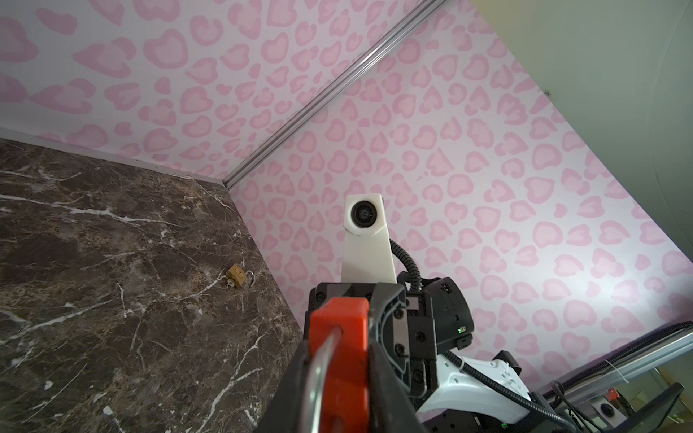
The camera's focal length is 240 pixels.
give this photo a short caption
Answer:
robot arm at work in a heart-papered room
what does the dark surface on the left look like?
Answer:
it's dark brown with pale, marble-like veins running through it.
How far is the spot at (554, 339) away from the pink wall at (487, 188) (cm)? Reply in plain English.
Answer:
The distance separating the spot at (554, 339) and the pink wall at (487, 188) is roughly 41.5 centimeters.
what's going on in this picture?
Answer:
a robot gripper is holding a red object by a dark marbled surface, with another robot arm and heart-covered walls behind it.
